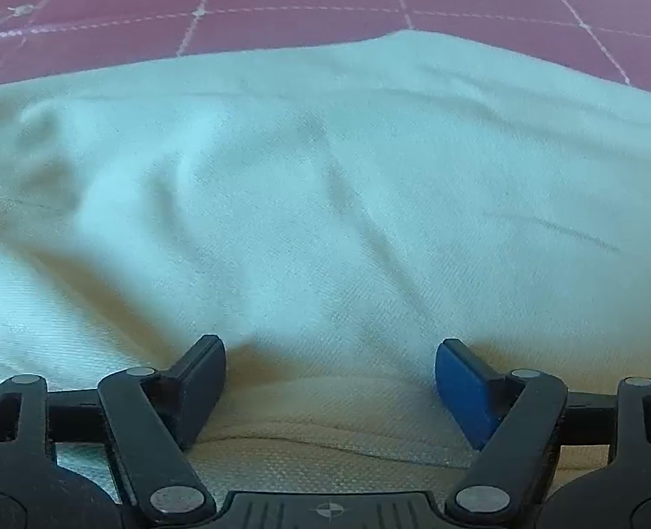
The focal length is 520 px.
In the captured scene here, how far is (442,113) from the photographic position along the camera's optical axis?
0.820ft

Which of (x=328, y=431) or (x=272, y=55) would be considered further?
(x=272, y=55)

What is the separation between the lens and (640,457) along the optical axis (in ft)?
0.218

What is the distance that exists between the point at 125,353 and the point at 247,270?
5.6 cm

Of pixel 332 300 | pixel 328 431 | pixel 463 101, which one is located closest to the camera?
pixel 328 431

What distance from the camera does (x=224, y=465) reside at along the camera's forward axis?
13.9 cm

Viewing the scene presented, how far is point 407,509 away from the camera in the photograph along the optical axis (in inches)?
2.47

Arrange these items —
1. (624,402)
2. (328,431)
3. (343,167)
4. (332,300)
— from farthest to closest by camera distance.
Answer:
(343,167) → (332,300) → (328,431) → (624,402)

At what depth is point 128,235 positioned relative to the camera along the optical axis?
0.660 feet

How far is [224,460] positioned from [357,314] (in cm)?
6.9

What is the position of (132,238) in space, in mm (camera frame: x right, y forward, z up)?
(-76, 200, 10)

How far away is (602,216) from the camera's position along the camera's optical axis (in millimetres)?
219

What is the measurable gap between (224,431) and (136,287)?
67 millimetres

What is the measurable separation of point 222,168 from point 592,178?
176mm

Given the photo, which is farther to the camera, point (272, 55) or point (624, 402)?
point (272, 55)

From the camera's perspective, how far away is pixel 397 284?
0.192 m

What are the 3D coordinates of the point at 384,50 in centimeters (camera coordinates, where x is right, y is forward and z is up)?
(3.4, 28.8, 12.3)

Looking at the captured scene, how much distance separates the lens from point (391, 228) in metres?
0.209

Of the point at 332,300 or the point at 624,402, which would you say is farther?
the point at 332,300

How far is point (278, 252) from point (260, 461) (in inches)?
3.25

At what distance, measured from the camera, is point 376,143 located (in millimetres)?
236

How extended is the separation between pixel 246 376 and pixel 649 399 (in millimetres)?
118

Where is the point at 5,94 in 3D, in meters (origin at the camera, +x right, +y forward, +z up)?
(-0.164, 0.225, 0.084)
